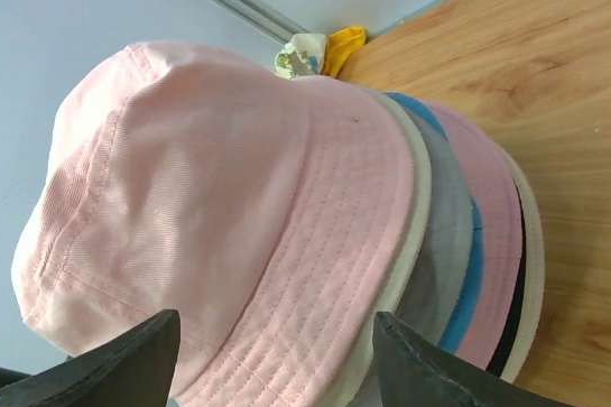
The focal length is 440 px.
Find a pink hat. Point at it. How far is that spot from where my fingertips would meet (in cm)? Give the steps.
Where the fingertips would meet: pixel (274, 322), depth: about 14.9 cm
Pink hat: pixel (228, 194), depth: about 17.8 cm
Ahead = object depth - fingertip depth = 17.8 - 14.9 = 2.9 cm
Right of the fingertips: about -2.0 cm
Down from the fingertips: about -4.8 cm
Straight-line distance = sqrt(ahead^2 + right^2 + down^2) = sqrt(2.9^2 + (-2.0)^2 + (-4.8)^2) = 6.0 cm
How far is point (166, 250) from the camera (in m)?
0.173
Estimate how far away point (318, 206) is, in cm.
18.7
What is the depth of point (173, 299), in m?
0.179
